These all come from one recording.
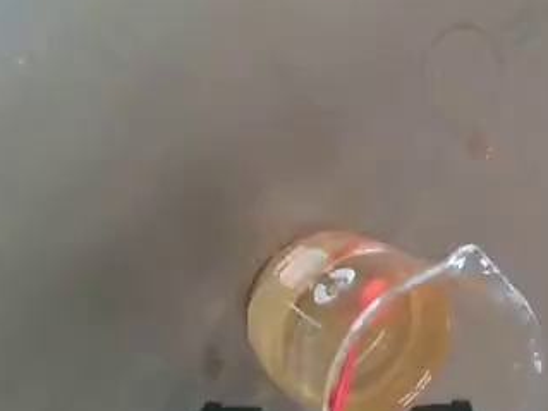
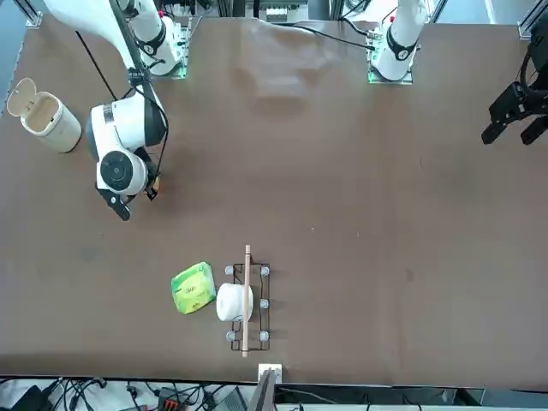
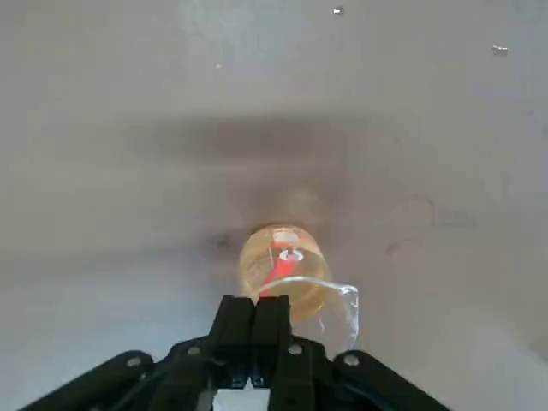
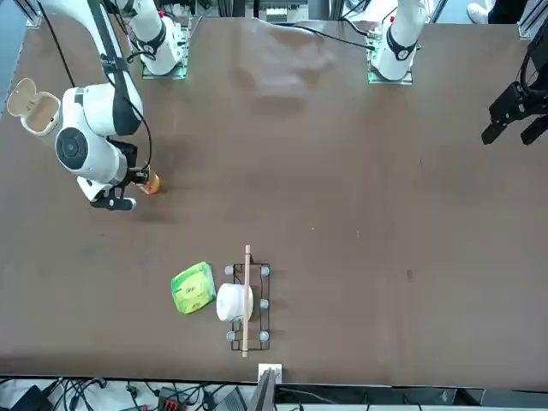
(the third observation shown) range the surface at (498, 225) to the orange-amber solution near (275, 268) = 21.8 cm
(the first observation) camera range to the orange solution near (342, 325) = 20.2 cm
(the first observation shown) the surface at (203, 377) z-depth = 27.1 cm
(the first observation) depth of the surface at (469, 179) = 29.5 cm
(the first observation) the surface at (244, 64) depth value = 25.8 cm
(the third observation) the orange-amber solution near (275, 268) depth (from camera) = 21.9 cm
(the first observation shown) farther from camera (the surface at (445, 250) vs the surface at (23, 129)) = the surface at (445, 250)
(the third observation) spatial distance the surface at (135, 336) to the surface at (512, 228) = 36.2 cm
